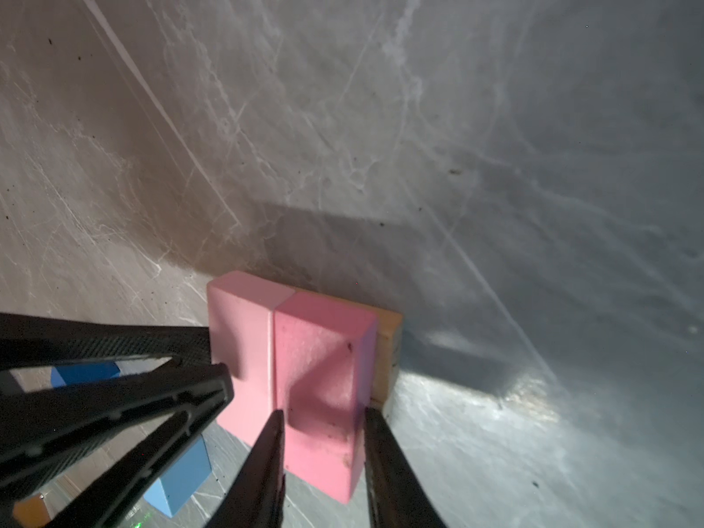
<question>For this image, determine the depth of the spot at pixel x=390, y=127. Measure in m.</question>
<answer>0.089 metres.</answer>
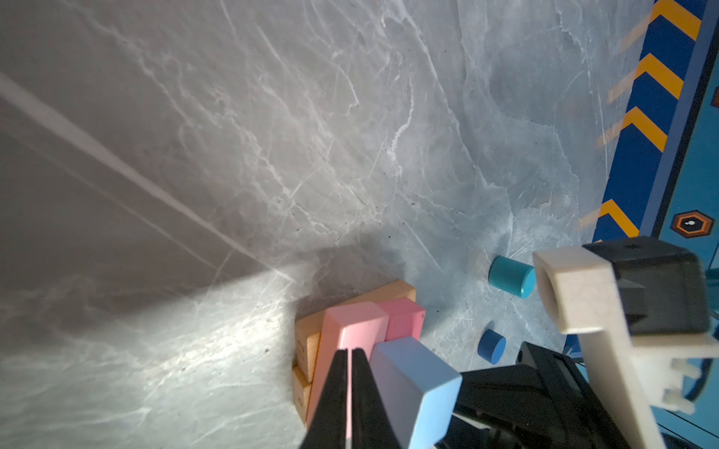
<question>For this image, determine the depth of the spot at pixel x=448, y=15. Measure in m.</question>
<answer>0.144 metres.</answer>
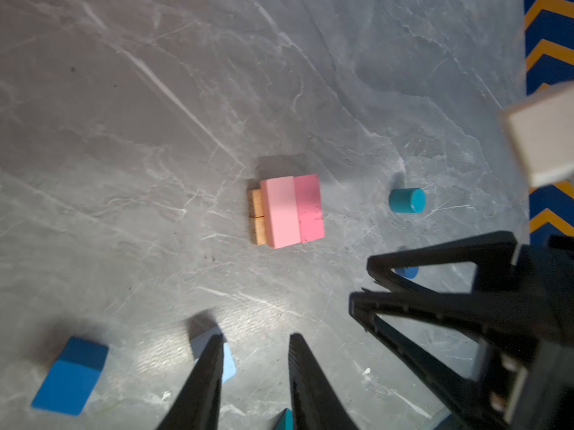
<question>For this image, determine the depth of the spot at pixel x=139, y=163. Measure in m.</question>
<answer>0.185 metres.</answer>
